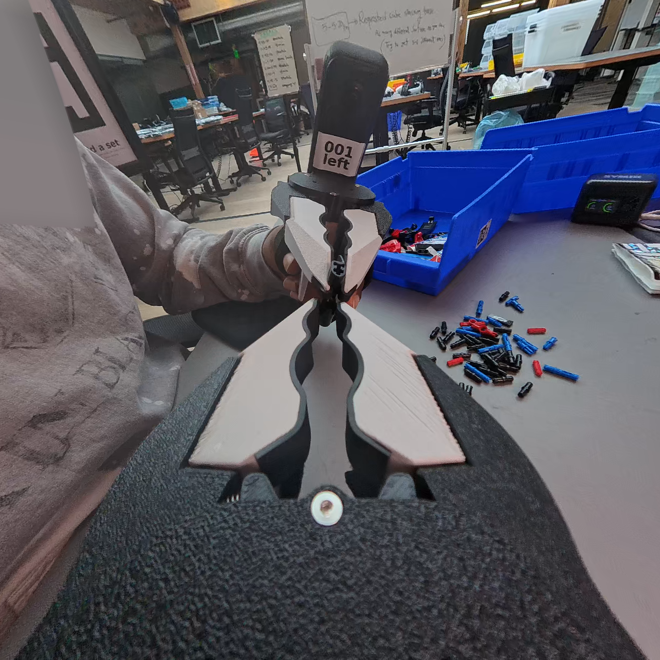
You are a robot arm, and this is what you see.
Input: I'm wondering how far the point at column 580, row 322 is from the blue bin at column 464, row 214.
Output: 16.0cm
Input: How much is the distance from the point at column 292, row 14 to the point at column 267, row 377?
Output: 716.2cm
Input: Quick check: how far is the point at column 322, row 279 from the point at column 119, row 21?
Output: 762.6cm
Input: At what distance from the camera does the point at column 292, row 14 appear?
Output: 473.7cm
